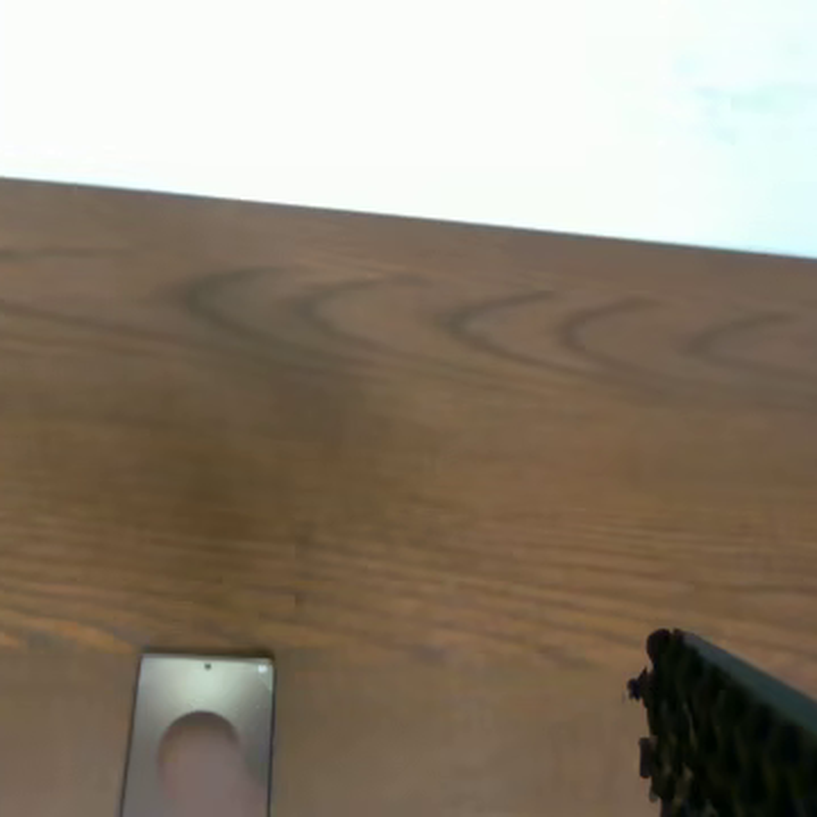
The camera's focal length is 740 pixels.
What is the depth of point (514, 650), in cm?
44.1
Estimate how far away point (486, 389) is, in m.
0.53
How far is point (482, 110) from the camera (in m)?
0.50
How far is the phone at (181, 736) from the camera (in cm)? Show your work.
Actual span ≈ 7.6 cm
Opposite edges: (129, 734), (272, 740)
Apparent span = √((272 - 129)² + (740 - 734)²) = 143 px
Distance from the camera = focal length · actual span / apparent span = 740 · 7.6 / 143 = 39.3 cm
